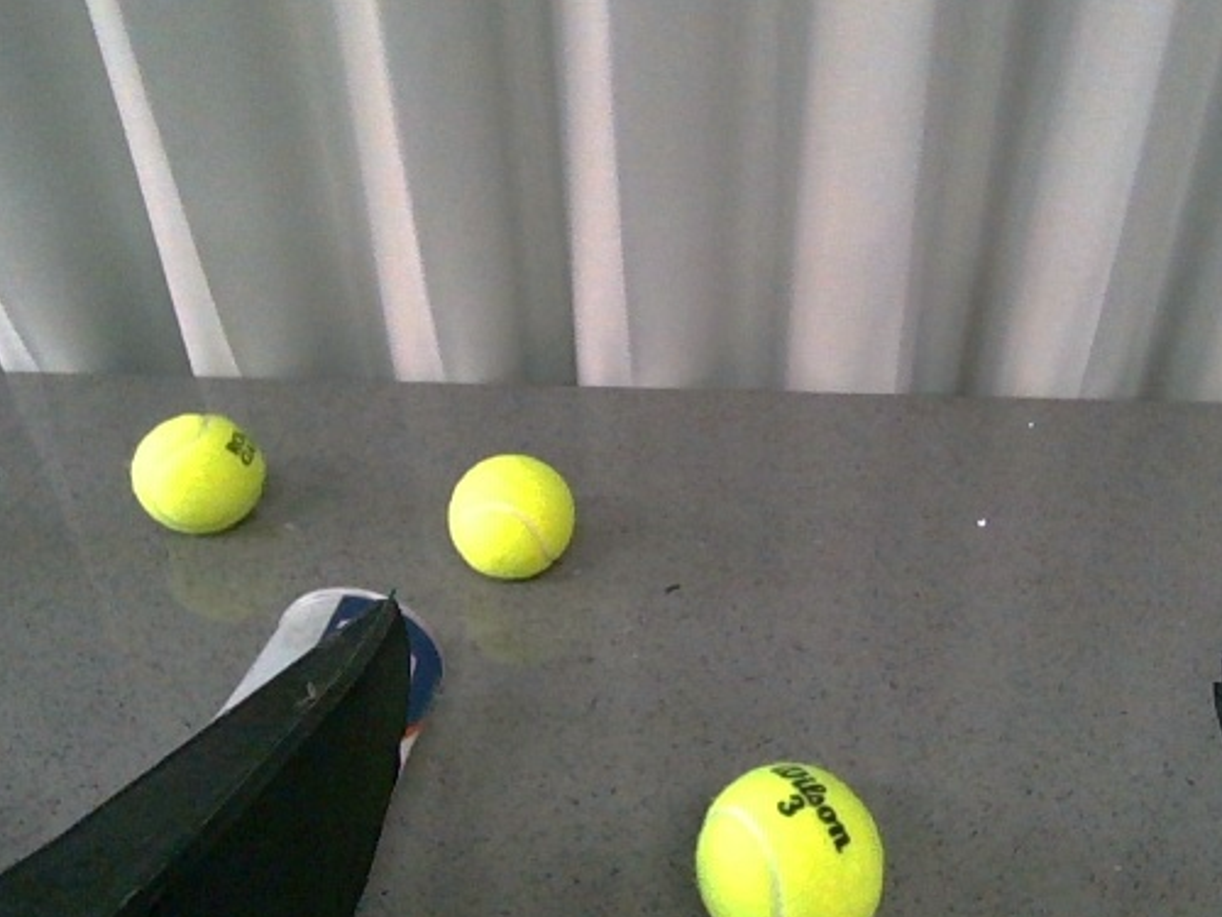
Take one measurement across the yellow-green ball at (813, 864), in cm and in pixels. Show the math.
Real size: about 6.7 cm
Endpoints: (695, 864), (883, 864)
Apparent size = 883 - 695 = 188 px
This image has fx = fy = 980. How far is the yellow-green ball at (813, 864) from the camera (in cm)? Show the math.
Depth = focal length * real size / apparent size = 980 * 6.7 / 188 = 34.9 cm
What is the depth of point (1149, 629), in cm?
51.1
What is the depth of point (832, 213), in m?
0.68
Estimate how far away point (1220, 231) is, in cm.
69.3
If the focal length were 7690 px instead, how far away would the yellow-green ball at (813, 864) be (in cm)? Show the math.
Depth = focal length * real size / apparent size = 7690 * 6.7 / 188 = 274.1 cm
